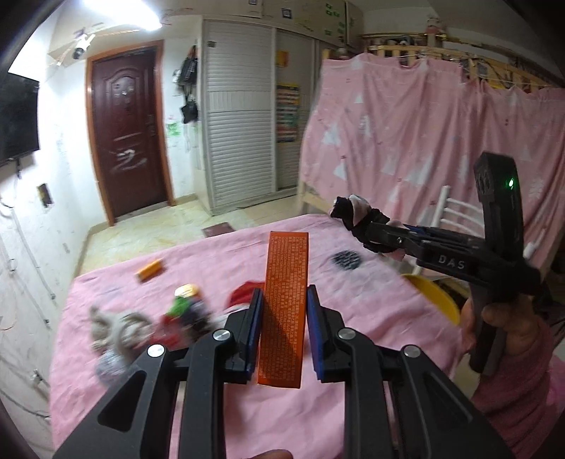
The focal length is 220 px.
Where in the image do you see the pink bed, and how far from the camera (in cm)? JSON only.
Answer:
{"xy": [371, 311], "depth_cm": 26.7}

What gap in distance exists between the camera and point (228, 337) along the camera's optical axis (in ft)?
0.238

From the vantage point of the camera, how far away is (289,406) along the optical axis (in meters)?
0.164

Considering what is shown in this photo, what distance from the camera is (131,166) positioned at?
1910 mm

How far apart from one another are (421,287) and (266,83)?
84.66 inches

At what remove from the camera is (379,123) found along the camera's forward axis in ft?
3.942

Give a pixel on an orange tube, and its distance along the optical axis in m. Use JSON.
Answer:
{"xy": [150, 270], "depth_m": 0.313}

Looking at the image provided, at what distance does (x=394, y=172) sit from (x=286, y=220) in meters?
1.088

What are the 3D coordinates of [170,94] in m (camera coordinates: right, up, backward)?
(-1.220, 1.574, -1.703)

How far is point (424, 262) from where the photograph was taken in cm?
13.7

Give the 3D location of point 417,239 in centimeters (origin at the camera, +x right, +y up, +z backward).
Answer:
(10.9, 0.1, -15.3)

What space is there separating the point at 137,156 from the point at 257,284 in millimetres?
2505

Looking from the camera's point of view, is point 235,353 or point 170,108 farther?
point 170,108

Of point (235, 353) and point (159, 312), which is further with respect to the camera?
point (159, 312)

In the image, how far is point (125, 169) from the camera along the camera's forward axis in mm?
1876

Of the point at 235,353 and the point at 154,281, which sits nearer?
the point at 235,353

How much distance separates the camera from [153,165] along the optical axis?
2.077m

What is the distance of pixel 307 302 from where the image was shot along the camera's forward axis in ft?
0.349

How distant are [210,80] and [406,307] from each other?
6.768ft

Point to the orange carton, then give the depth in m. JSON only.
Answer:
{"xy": [285, 311], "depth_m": 0.104}
